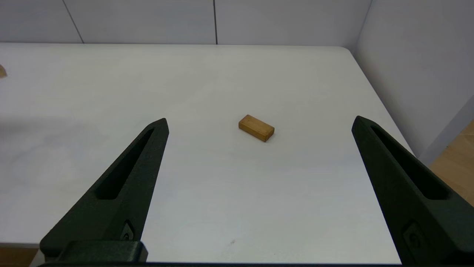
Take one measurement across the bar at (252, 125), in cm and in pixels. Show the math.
Physical size ≈ 6.4 cm
Endpoints: (241, 119), (271, 136)
Size in pixels = √((271 - 241)² + (136 - 119)²) = 34 px
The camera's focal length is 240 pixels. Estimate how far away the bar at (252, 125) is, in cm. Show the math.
Distance from the camera = focal length · physical size / size in pixels = 240 · 6.4 / 34 = 45.2 cm
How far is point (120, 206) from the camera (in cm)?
7.3
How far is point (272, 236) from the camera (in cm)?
30.3
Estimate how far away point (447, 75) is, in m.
0.39
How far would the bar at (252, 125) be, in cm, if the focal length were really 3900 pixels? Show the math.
Distance from the camera = focal length · physical size / size in pixels = 3900 · 6.4 / 34 = 734.1 cm
